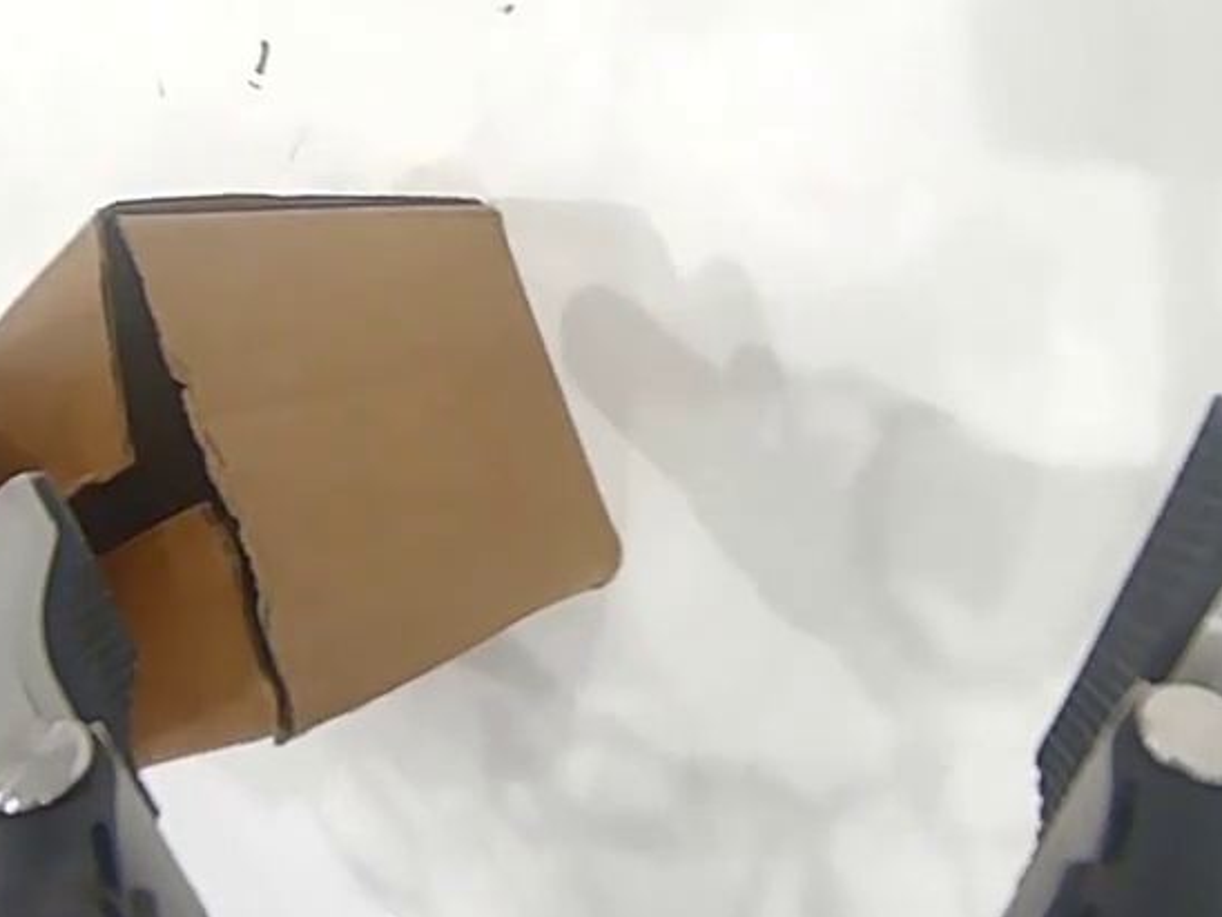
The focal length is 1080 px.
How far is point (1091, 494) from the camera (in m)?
0.16
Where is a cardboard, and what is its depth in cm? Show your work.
Position in the image: (302, 425)
Endpoints: (97, 219), (202, 751)
Apparent size = sqrt((202 - 97)^2 + (751 - 219)^2) = 542 px
Physical size: about 7.7 cm
Distance from the camera = focal length * physical size / apparent size = 1080 * 7.7 / 542 = 15.3 cm
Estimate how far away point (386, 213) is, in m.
0.19
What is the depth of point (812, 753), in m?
0.20
